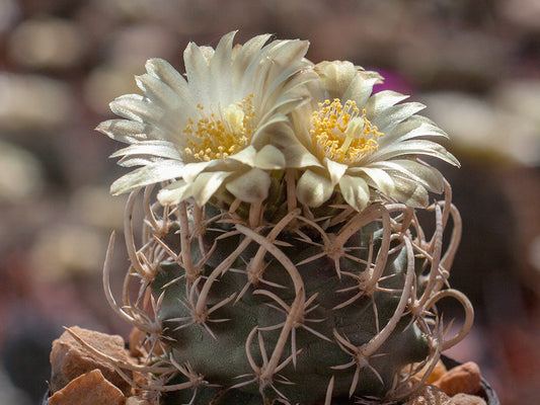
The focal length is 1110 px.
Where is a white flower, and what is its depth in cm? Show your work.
Pixel: (209, 119)
Edges: (111, 186), (306, 49)
Size in the image = sqrt((306 - 111)^2 + (186 - 49)^2) = 238 px
Physical size ≈ 2.6 cm
Depth = focal length * physical size / size in the image = 1110 * 2.6 / 238 = 12.1 cm
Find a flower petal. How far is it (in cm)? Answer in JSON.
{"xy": [148, 176], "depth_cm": 11.5}
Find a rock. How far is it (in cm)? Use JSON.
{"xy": [84, 359], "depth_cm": 13.6}
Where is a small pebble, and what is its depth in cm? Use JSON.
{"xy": [460, 380], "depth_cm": 14.2}
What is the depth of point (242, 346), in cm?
12.2
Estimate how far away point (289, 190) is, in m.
0.12
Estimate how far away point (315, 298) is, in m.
0.12
